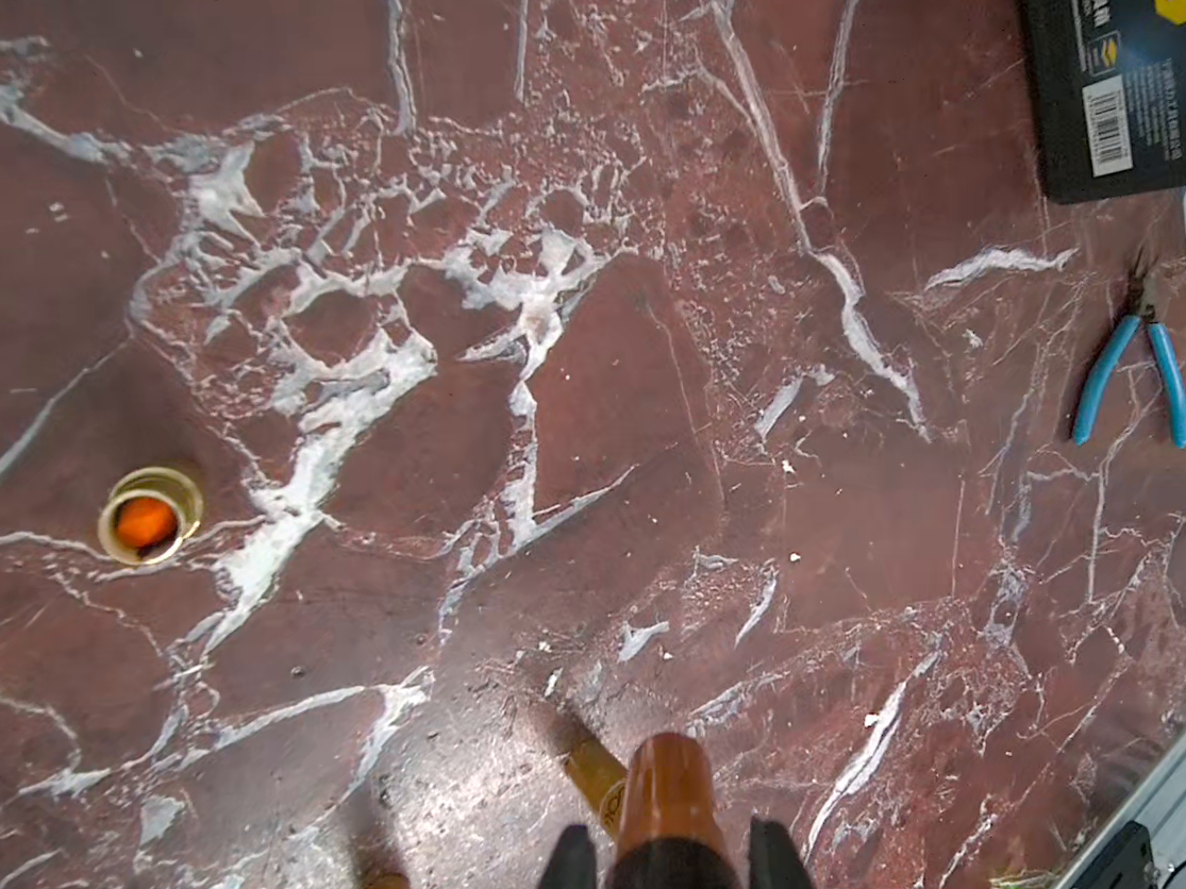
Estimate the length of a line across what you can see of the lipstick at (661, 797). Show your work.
Real size ≈ 1.4 cm
Opposite edges: (625, 796), (713, 799)
Apparent size = √((713 − 625)² + (799 − 796)²) = 88 px
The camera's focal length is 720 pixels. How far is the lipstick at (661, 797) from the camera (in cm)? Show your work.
Depth = focal length × real size / apparent size = 720 × 1.4 / 88 = 11.5 cm
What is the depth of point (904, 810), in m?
0.388
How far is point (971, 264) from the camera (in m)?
0.377
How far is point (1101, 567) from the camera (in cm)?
46.5
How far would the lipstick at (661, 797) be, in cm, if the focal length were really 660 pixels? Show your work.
Depth = focal length × real size / apparent size = 660 × 1.4 / 88 = 10.5 cm
